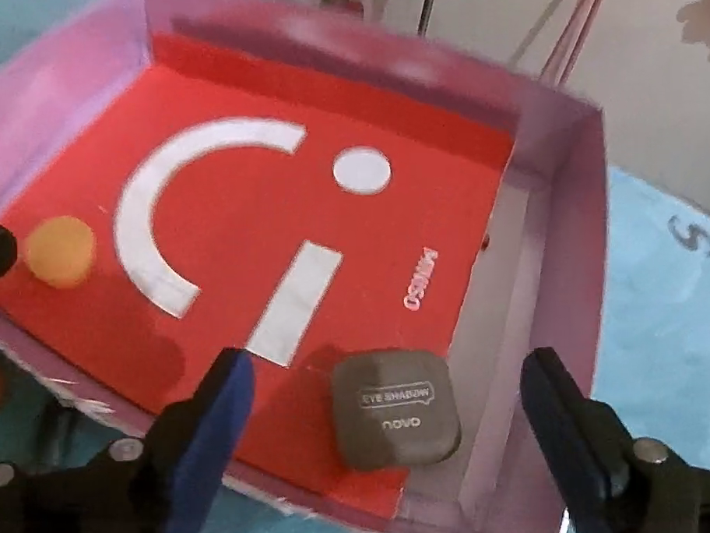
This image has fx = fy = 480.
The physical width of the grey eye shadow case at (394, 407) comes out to 4.8 cm.
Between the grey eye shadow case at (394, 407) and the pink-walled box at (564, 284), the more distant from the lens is the pink-walled box.
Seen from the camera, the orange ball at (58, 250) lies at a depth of 18.8 cm.
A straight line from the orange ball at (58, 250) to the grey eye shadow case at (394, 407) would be 16.9 cm long.
